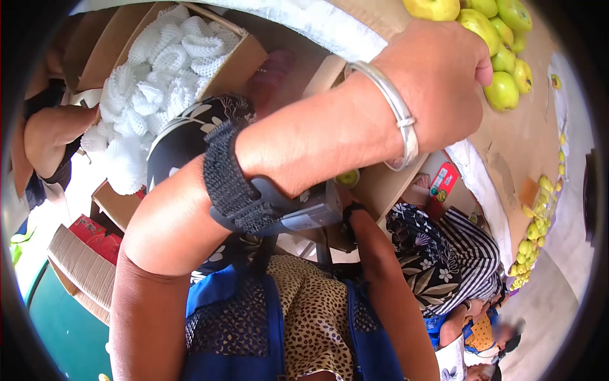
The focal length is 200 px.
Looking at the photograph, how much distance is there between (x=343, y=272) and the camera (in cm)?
38.5

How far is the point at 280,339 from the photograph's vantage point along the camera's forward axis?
0.149 m

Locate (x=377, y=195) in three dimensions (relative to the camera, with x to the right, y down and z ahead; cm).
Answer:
(19.5, -0.5, 48.1)

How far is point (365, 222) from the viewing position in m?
0.384

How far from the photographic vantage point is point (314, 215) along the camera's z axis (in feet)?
0.402

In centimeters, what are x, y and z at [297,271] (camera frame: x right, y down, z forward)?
(-0.9, 12.5, 31.5)

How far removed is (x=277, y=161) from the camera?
2.79 inches

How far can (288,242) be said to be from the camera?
0.778 meters

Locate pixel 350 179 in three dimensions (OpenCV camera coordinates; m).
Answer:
(0.149, -0.054, 0.591)

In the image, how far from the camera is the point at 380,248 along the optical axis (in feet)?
1.046

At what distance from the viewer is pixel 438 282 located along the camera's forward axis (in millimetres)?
282

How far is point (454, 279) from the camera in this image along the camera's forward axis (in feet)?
0.890

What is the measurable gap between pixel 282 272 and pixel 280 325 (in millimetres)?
145

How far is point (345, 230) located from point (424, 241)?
203mm
